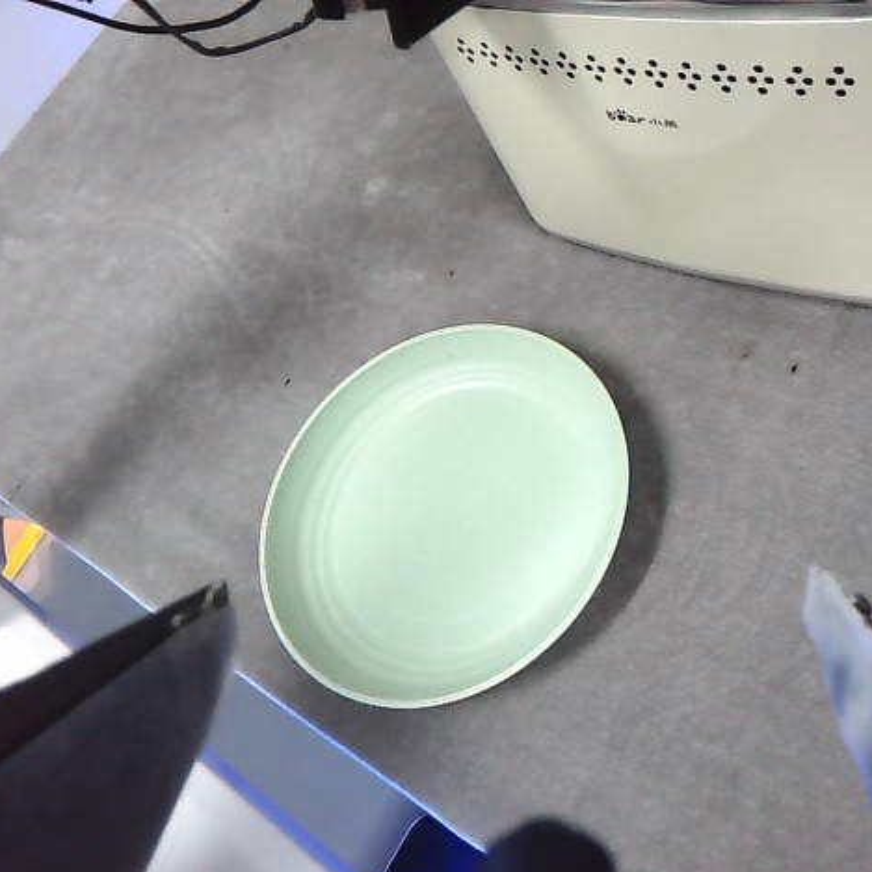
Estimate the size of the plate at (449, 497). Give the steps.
Real size: about 19.7 cm
Edges: (297, 661), (589, 370)
Size in the image = sqrt((589 - 297)^2 + (661 - 370)^2) = 412 px
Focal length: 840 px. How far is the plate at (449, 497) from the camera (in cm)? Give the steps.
Depth = focal length * real size / size in the image = 840 * 19.7 / 412 = 40.2 cm
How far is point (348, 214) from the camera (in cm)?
56.5
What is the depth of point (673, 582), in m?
0.372
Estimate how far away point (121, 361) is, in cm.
58.5
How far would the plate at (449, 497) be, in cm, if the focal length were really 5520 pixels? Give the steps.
Depth = focal length * real size / size in the image = 5520 * 19.7 / 412 = 263.9 cm
